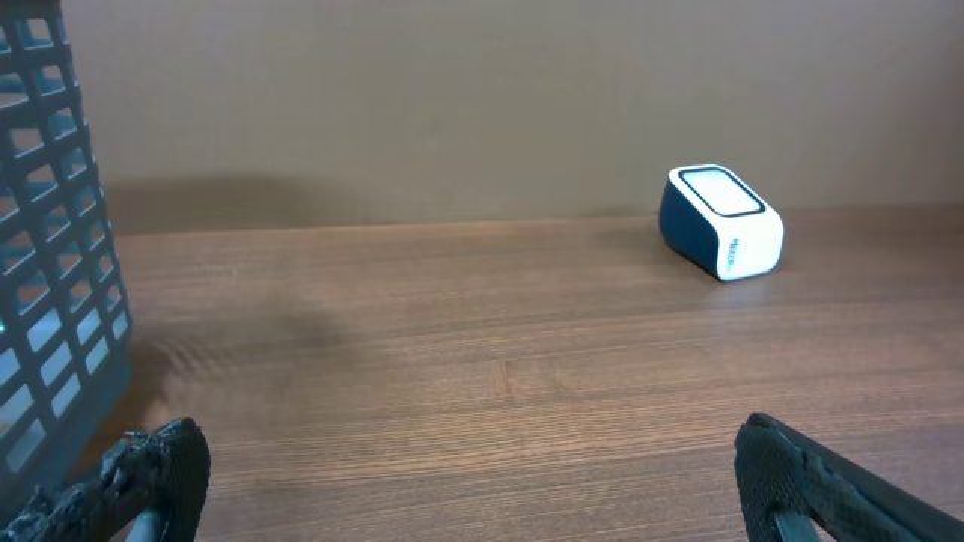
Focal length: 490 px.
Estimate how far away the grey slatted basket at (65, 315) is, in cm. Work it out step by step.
Actual span ≈ 25.8 cm
Edge pixels: (65, 35), (65, 475)
Span in the image = 475 − 35 = 440 px
Distance from the camera = focal length × actual span / span in the image = 490 × 25.8 / 440 = 28.7 cm
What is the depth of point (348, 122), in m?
0.567
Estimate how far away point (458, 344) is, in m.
0.401
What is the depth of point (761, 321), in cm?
43.6
